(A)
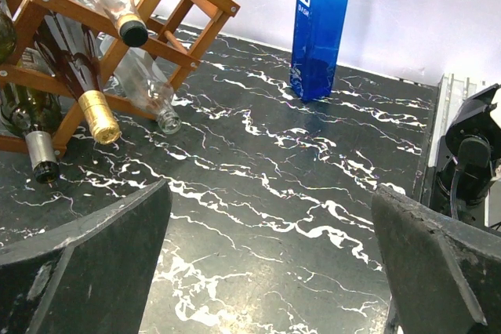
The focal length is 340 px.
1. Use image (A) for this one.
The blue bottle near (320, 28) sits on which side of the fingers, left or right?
right
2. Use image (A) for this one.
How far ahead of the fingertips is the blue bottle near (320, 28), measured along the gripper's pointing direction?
roughly 0.394 m
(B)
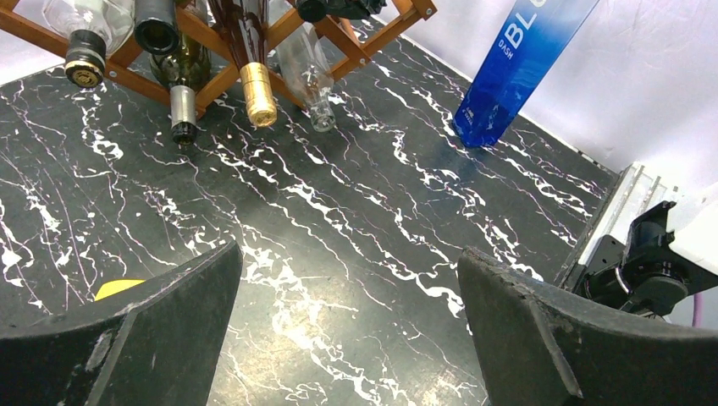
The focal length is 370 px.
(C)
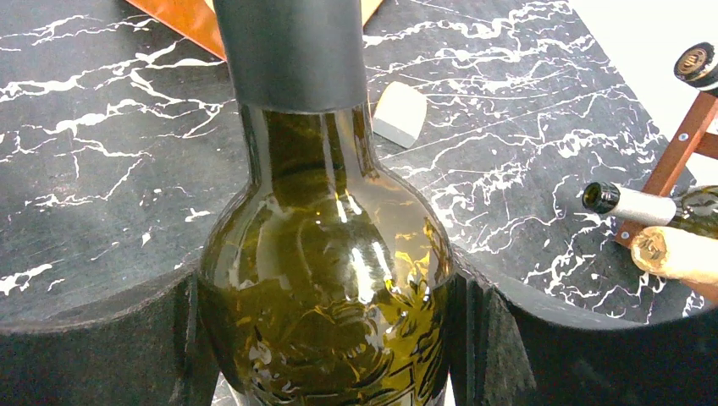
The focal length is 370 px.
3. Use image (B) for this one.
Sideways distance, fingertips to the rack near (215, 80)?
0.177 m to the left
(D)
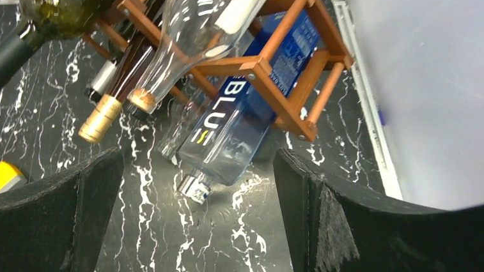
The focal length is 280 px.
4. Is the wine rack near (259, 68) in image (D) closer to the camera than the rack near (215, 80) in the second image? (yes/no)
yes
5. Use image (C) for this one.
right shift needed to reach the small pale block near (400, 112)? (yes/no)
yes
